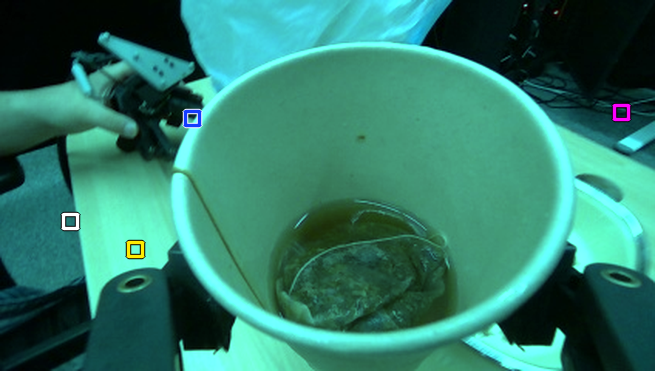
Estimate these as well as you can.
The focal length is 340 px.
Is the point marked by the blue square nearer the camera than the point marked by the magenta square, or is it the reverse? the point marked by the blue square
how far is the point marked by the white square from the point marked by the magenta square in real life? 2.47 m
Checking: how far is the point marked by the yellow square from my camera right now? 0.34 m
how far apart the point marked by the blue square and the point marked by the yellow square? 0.19 m
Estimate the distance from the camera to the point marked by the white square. 1.24 m
